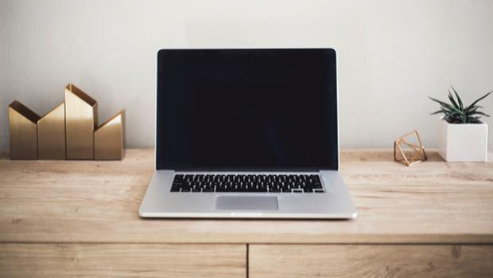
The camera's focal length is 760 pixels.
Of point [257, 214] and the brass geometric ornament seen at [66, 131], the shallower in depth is point [257, 214].
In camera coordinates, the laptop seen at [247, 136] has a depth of 150 cm.
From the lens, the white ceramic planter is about 154 cm away.
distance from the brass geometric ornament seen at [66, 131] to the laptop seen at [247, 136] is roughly 38 cm
